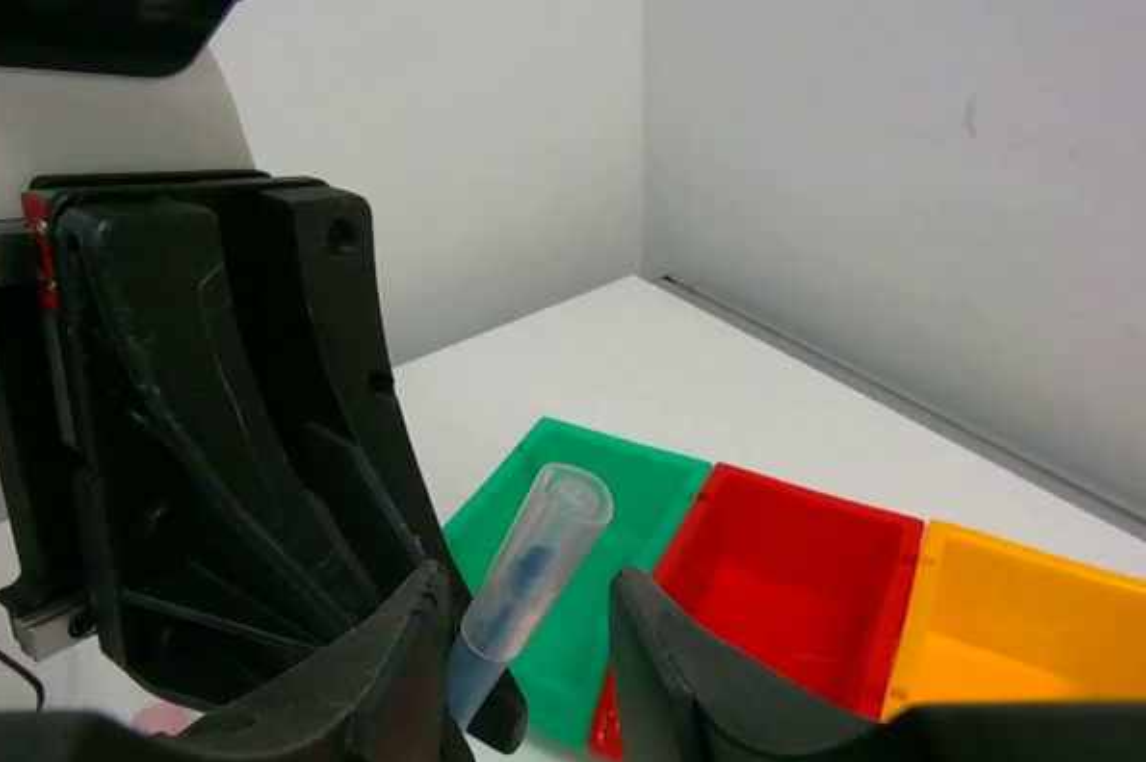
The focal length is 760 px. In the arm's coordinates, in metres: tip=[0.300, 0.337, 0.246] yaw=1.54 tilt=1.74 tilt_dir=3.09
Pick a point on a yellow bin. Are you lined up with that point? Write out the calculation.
Yellow bin: pixel (1012, 624)
Going straight down, the gripper lands: below the picture
Offset right in the picture: about 0.236 m
Offset up in the picture: about 0.153 m
Picture right, in the arm's axes = (cos(yaw), sin(yaw)) = (cos(1.54), sin(1.54)) = (0.031, 1.000)
Picture up, in the arm's axes = (-sin(yaw), cos(yaw)) = (-1.000, 0.031)
Move = offset right * picture right + offset up * picture up = 0.236 * (0.031, 1.000) + 0.153 * (-1.000, 0.031) = (-0.146, 0.241) m
New position = tip + move = (0.300, 0.337) + (-0.146, 0.241) = (0.154, 0.578) m
Distance to move = sqrt((-0.146)^2 + 0.241^2) = 0.282 m
Lined up (within 0.02 m)? 0.282 >= 0.02, so no
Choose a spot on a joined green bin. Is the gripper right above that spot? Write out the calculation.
Joined green bin: pixel (617, 460)
Going straight down, the gripper lands: below the picture
Offset right in the picture: about 0.040 m
Offset up in the picture: about 0.281 m
Picture right, in the arm's axes = (cos(yaw), sin(yaw)) = (cos(1.54), sin(1.54)) = (0.031, 1.000)
Picture up, in the arm's axes = (-sin(yaw), cos(yaw)) = (-1.000, 0.031)
Move = offset right * picture right + offset up * picture up = 0.040 * (0.031, 1.000) + 0.281 * (-1.000, 0.031) = (-0.280, 0.049) m
New position = tip + move = (0.300, 0.337) + (-0.280, 0.049) = (0.020, 0.386) m
Distance to move = sqrt((-0.280)^2 + 0.049^2) = 0.284 m
Lined up (within 0.02 m)? 0.284 >= 0.02, so no
